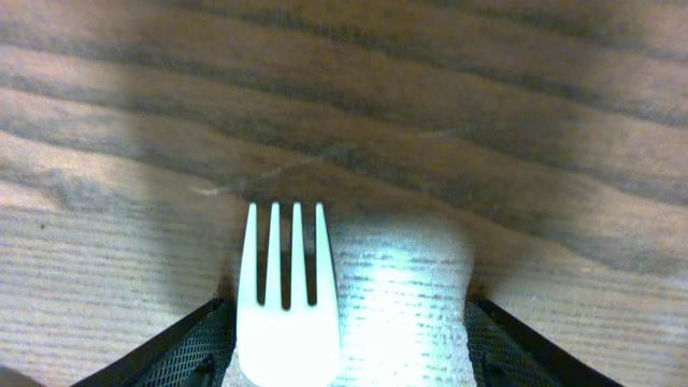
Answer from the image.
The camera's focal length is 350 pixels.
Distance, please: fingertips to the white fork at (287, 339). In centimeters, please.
Around 1.7 centimeters, I'd say.

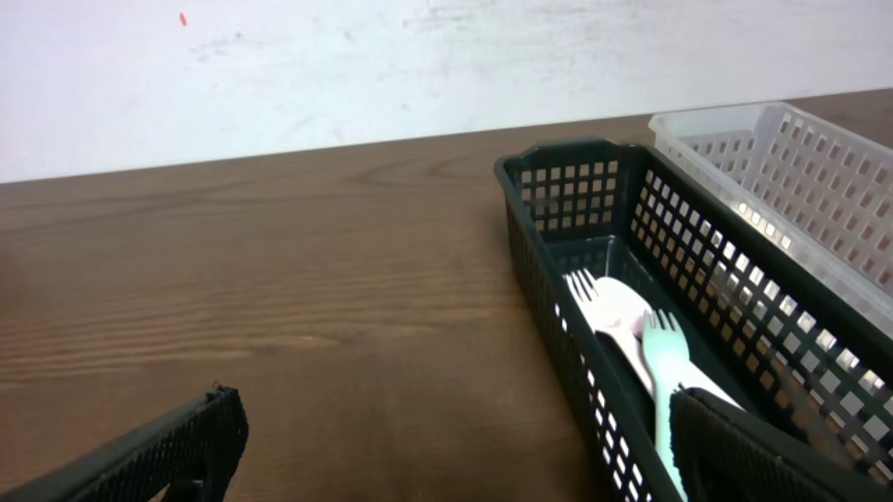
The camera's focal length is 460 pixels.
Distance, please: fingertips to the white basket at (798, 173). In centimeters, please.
Around 41.3 centimeters, I'd say.

